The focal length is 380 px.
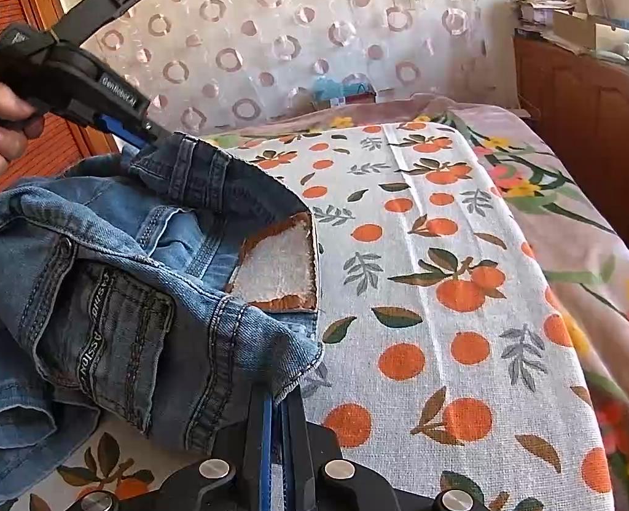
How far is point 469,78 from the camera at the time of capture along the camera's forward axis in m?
1.818

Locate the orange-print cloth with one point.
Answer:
(449,311)

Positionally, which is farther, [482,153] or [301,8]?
[301,8]

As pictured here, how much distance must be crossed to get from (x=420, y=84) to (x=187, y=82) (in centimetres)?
124.4

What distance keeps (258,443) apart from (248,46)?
6.866ft

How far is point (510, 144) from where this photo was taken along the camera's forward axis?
3.276 feet

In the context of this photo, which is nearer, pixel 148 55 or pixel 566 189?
pixel 566 189

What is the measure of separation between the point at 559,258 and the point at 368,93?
1481 mm

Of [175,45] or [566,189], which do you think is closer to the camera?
[566,189]

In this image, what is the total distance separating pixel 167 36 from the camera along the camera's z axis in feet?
5.691

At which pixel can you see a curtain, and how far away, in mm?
(308, 3), 1677 mm

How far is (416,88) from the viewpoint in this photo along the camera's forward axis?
6.196 feet

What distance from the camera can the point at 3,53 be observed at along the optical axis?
16.9 centimetres

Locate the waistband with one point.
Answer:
(265, 347)

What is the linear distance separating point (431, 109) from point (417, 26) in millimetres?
794

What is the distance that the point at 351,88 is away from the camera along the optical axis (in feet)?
6.083

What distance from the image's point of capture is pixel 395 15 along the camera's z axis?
1.683 meters

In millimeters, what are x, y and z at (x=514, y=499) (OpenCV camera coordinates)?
(72, 80, 101)

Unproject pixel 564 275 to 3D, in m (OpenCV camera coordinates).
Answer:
(0.397, 0.018, 0.519)

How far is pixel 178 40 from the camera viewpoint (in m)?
1.756
